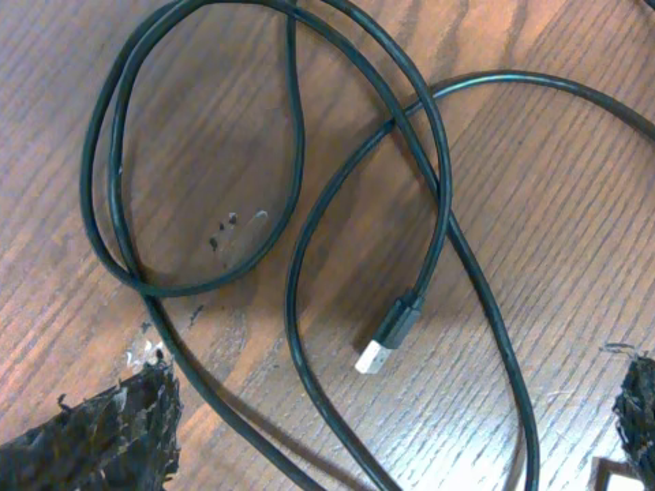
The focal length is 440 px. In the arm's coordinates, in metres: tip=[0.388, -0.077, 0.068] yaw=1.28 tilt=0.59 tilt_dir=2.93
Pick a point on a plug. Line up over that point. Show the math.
Plug: pixel (404, 313)
Where the gripper would land: (401, 366)
Offset right in the picture ≈ 0.001 m
Offset up in the picture ≈ 0.020 m
Picture right, in the arm's axes = (cos(yaw), sin(yaw)) = (cos(1.28), sin(1.28)) = (0.287, 0.958)
Picture up, in the arm's axes = (-sin(yaw), cos(yaw)) = (-0.958, 0.287)
Move = offset right × picture right + offset up × picture up = 0.001 × (0.287, 0.958) + 0.020 × (-0.958, 0.287) = (-0.019, 0.007) m
Goal = tip + move = (0.388, -0.077) + (-0.019, 0.007) = (0.369, -0.070) m
Length of the move = √((-0.019)² + 0.007²) = 0.02025 m
Lined up before moving (within 0.02 m)? 0.02025 ≥ 0.02, so no
